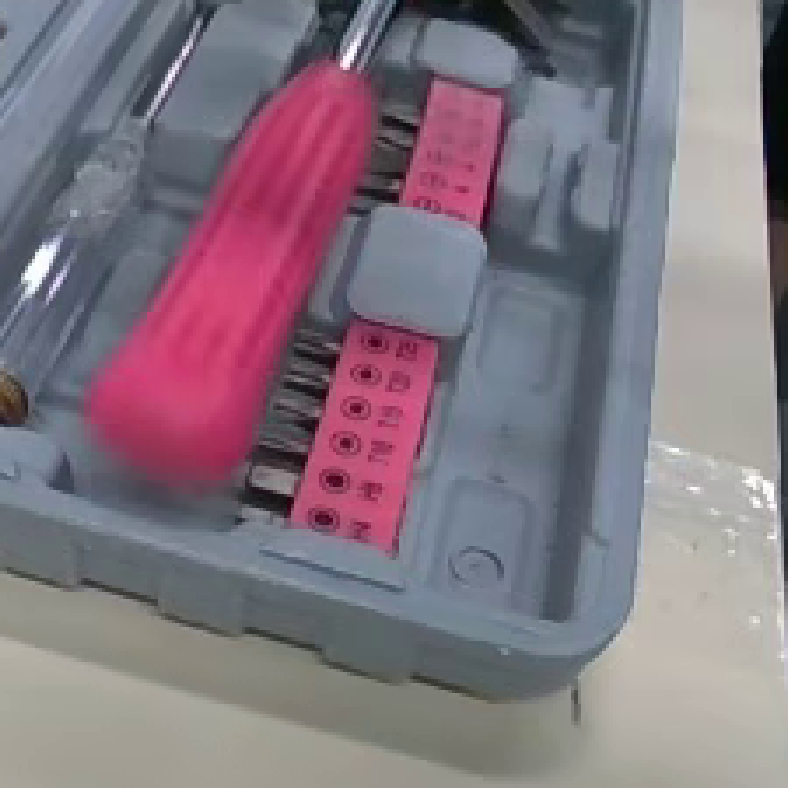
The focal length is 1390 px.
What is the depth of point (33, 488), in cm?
20.2
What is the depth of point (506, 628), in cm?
19.5
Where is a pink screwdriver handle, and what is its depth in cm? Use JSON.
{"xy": [180, 394], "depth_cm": 20.3}
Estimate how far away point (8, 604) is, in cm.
21.0
